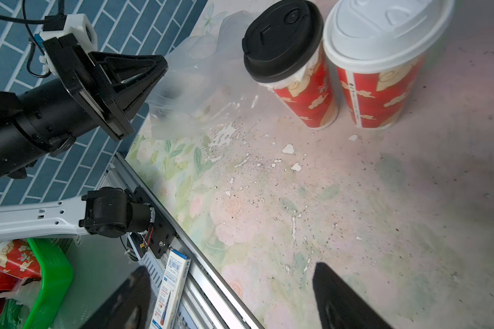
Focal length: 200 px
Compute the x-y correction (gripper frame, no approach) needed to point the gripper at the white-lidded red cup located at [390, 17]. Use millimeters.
126 mm right, 107 mm up
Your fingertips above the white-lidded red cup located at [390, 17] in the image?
No
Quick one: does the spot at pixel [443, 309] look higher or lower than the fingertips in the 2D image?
Lower
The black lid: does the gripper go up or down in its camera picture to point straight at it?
Up
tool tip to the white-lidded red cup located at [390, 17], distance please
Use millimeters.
Approximately 207 mm
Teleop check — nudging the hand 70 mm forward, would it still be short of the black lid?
Yes
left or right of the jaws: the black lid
Right
